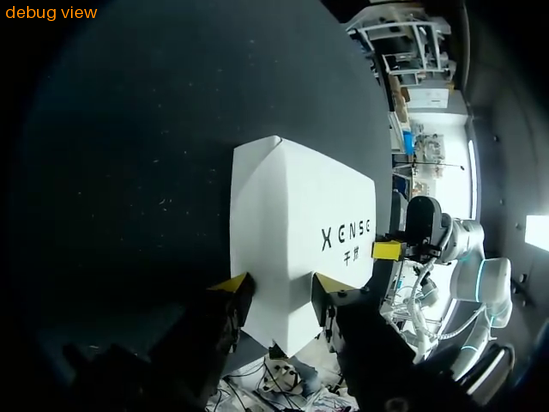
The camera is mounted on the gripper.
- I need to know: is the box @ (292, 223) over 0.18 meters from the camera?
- nope
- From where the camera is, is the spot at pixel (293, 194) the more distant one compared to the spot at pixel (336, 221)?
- nope
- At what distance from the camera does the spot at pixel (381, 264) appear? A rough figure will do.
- 1.03 meters
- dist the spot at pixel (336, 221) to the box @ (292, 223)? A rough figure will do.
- 0.05 meters
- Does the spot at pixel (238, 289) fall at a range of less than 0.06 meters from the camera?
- nope
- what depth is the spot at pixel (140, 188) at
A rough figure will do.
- 0.07 meters
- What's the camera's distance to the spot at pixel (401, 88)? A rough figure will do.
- 1.26 meters
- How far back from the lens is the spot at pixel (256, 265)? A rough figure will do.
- 0.11 meters
